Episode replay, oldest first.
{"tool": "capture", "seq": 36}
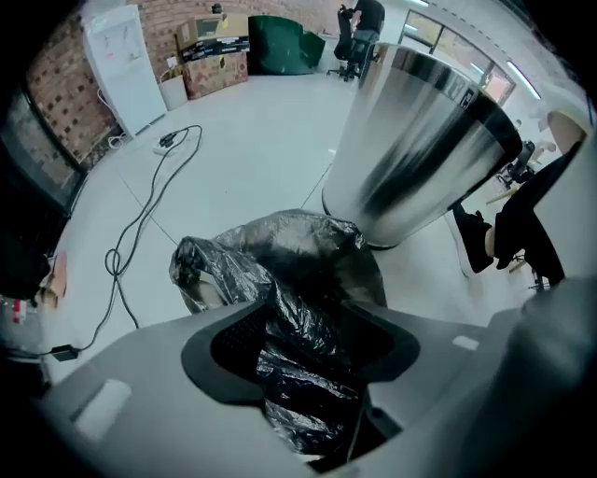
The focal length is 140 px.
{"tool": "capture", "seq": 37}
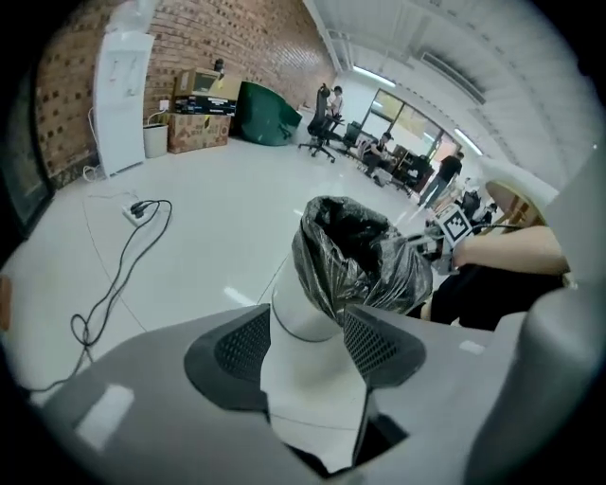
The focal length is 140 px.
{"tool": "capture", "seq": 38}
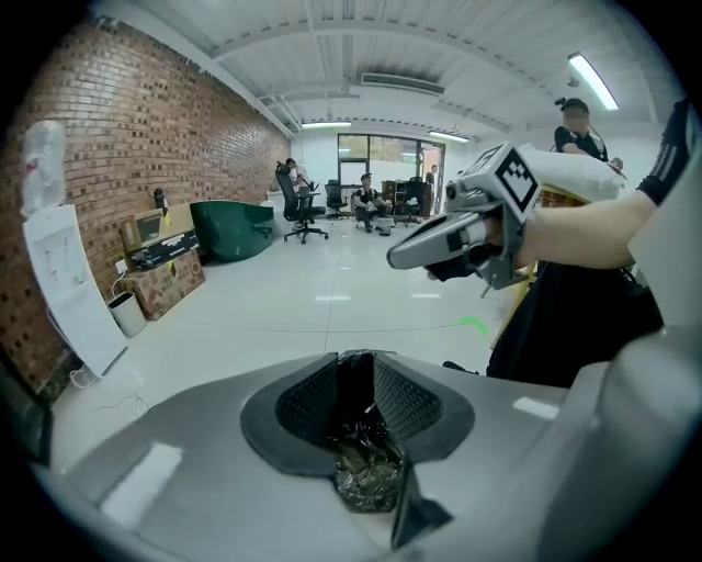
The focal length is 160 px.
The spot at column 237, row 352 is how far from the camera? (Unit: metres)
Looks like 0.619 m.
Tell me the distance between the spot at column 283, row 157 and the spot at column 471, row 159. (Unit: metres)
5.803 m
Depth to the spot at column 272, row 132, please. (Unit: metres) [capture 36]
About 0.451 m.
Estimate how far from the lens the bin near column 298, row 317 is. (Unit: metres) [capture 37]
0.298 m from the camera.
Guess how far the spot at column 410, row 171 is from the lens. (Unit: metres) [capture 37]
It's 2.958 m away.
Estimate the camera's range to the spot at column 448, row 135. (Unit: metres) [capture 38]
About 3.608 m from the camera.
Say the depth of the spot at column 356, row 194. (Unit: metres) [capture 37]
It's about 1.414 m away.
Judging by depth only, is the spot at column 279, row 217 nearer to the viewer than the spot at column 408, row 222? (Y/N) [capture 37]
Y
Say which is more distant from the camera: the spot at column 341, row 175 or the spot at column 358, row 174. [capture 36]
The spot at column 341, row 175 is further.
